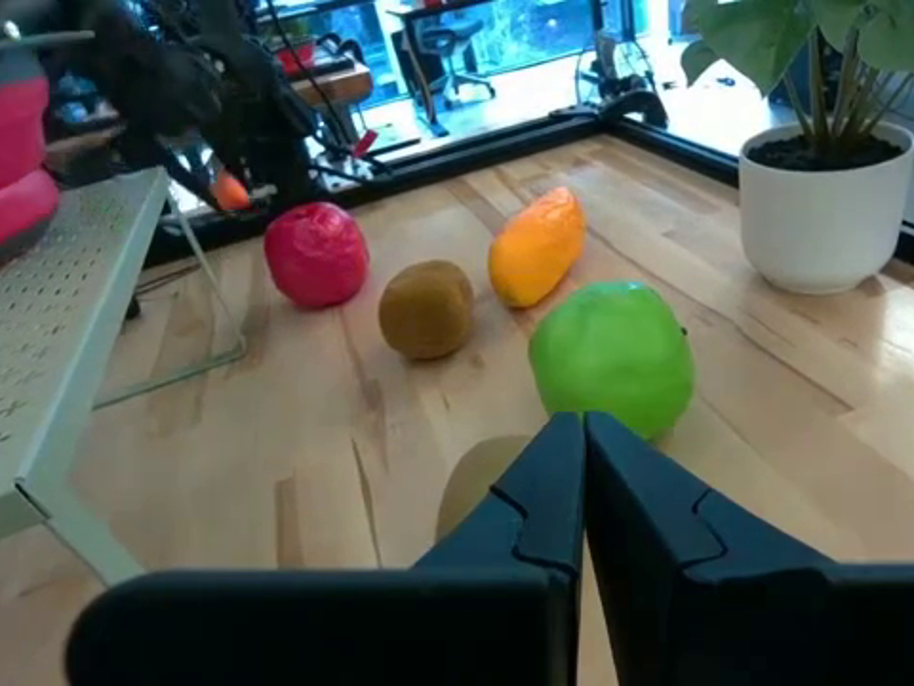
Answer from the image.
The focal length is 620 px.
the green ball forward offset from fingertips along the tool axis - 0.148 m
the green ball left-right relation to gripper - Right
